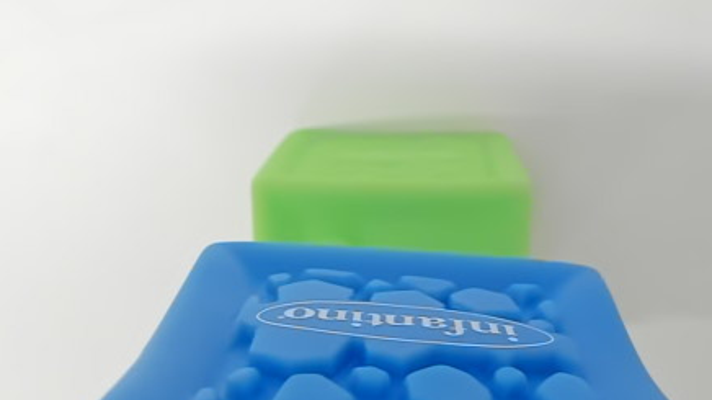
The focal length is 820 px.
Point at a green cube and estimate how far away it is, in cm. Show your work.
Position in the image: (405, 191)
Edges: (255, 179), (529, 196)
Size in pixels = √((529 − 255)² + (196 − 179)²) = 275 px
True size ≈ 5.1 cm
Distance from the camera = focal length × true size / size in pixels = 820 × 5.1 / 275 = 15.2 cm
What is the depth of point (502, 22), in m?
0.193
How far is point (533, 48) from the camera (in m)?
0.195
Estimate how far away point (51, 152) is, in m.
0.203
